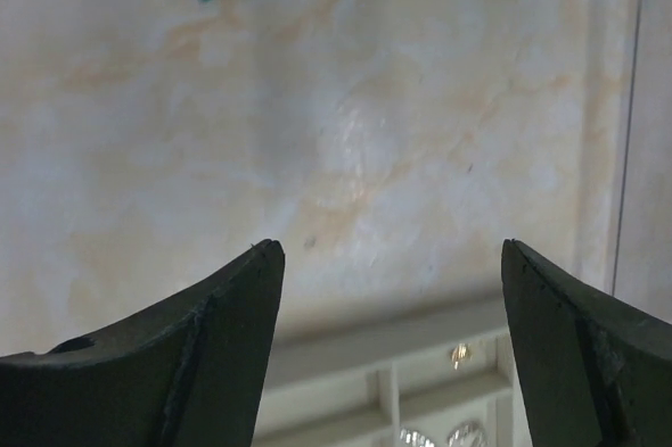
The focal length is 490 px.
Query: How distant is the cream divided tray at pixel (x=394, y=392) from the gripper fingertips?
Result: It measures 121 mm.
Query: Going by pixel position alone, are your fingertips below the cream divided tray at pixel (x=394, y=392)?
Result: No.
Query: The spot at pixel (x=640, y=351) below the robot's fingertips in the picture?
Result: Yes.
